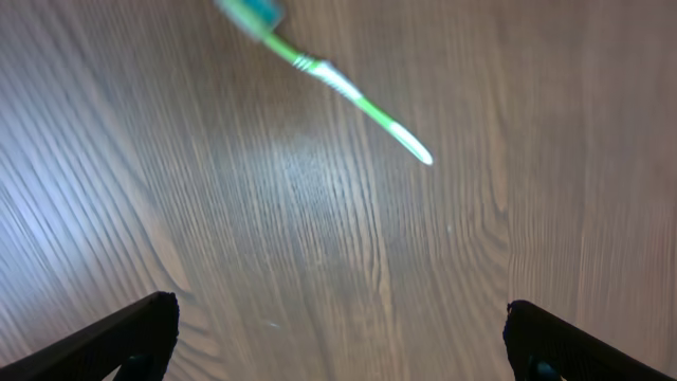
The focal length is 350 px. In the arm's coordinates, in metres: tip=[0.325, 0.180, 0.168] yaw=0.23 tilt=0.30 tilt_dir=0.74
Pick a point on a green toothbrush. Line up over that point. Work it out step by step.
Green toothbrush: pixel (255, 15)
Where the gripper would land: (276, 167)
Offset right in the image ≈ -0.010 m
Offset up in the image ≈ 0.102 m
Image right, in the arm's axes = (cos(yaw), sin(yaw)) = (cos(0.23), sin(0.23)) = (0.974, 0.228)
Image up, in the arm's axes = (-sin(yaw), cos(yaw)) = (-0.228, 0.974)
Move = offset right × image right + offset up × image up = -0.010 × (0.974, 0.228) + 0.102 × (-0.228, 0.974) = (-0.033, 0.097) m
Target = tip + move = (0.325, 0.180) + (-0.033, 0.097) = (0.292, 0.277) m
Length of the move = √((-0.033)² + 0.097²) = 0.102 m
Lined up already (within 0.02 m)? 0.102 ≥ 0.02, so no
